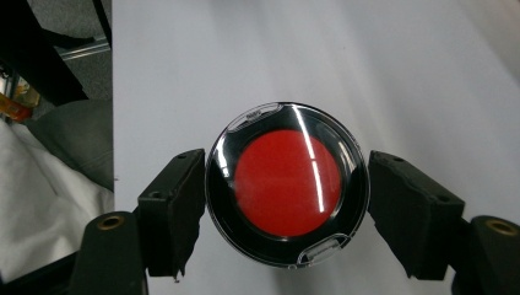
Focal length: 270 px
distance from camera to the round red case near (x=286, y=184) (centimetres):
8.7
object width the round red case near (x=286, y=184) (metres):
0.054
